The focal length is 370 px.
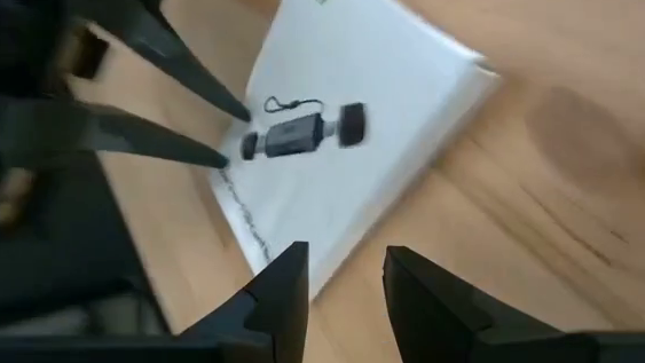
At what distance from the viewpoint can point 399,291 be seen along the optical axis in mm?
88

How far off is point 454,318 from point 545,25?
0.084 m

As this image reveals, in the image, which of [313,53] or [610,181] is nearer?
[610,181]

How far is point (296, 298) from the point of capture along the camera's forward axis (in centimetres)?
7.7

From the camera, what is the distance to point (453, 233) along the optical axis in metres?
0.120

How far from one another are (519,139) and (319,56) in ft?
0.275

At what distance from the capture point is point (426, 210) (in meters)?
0.127

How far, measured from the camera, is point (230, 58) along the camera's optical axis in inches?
8.07

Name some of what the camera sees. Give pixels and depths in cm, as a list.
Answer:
- box [366,111]: 13.7 cm

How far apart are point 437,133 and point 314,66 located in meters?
0.062

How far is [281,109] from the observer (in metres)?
0.171

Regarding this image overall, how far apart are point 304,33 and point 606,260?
0.132 metres

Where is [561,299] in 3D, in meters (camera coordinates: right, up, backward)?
(0.065, -0.032, -0.100)

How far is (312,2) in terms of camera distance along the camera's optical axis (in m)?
0.154

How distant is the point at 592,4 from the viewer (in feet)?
0.307

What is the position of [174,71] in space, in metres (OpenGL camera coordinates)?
(-0.064, 0.048, -0.161)

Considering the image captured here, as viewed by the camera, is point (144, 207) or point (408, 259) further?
point (144, 207)

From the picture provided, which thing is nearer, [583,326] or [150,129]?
[583,326]
